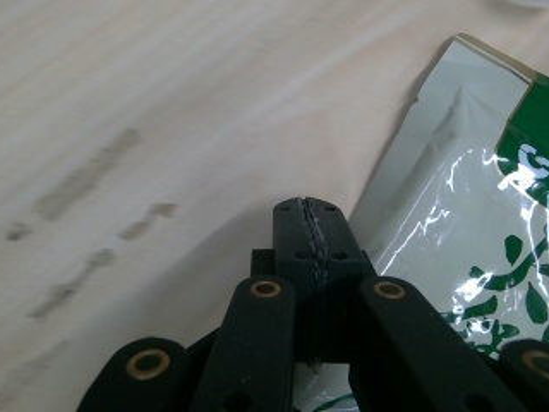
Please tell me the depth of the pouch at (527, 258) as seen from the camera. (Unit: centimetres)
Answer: 11.7 centimetres
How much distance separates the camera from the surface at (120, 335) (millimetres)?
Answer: 109 millimetres
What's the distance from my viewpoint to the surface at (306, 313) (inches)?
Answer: 3.1 inches
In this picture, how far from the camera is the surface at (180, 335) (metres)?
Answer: 0.109 metres
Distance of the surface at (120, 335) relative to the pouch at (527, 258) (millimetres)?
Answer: 127 millimetres
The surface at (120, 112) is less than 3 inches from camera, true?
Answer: no
